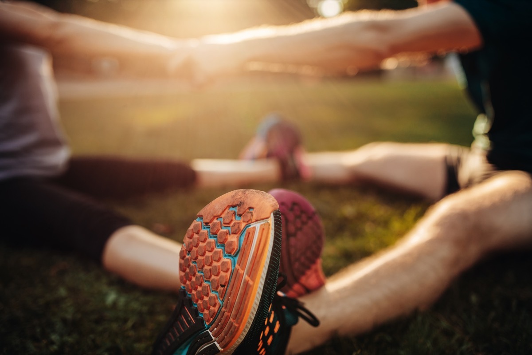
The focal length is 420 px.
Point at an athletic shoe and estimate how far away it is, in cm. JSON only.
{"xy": [300, 243], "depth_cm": 55.9}
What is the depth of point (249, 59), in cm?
73.7
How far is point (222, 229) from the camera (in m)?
0.48
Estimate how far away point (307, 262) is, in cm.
56.8
